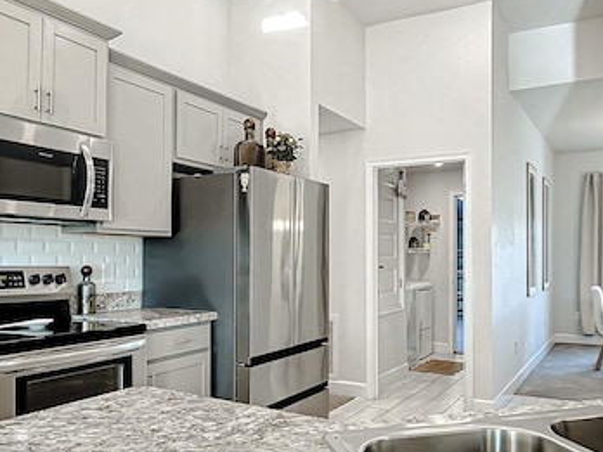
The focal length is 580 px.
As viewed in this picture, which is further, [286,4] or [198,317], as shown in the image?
[286,4]

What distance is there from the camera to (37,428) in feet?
3.62

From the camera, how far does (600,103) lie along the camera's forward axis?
5484mm

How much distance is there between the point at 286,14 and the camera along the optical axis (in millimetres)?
4291

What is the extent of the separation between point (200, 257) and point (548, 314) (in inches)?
226

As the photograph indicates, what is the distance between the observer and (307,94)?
4168 millimetres

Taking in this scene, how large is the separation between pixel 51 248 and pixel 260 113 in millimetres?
1720

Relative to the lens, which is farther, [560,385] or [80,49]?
[560,385]

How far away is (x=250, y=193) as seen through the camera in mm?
3168

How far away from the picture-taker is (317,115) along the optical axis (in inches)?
169

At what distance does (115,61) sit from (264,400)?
200 cm

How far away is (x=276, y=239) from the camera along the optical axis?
3.34 meters

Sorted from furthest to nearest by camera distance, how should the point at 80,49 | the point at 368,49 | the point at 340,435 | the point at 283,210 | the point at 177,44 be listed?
the point at 368,49, the point at 177,44, the point at 283,210, the point at 80,49, the point at 340,435

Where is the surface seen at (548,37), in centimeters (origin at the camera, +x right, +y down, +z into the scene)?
(216, -164, 504)

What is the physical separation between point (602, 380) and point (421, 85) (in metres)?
3.43

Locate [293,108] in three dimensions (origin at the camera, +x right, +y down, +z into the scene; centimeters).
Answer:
(-5, -84, 422)

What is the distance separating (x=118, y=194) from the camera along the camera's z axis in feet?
10.2

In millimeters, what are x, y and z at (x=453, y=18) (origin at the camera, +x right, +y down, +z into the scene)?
(1222, -1659, 4688)

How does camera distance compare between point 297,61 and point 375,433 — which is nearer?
point 375,433

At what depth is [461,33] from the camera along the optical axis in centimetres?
465

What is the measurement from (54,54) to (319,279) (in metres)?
1.92

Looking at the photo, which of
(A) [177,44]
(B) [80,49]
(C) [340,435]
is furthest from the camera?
(A) [177,44]

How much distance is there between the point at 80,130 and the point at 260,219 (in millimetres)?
998
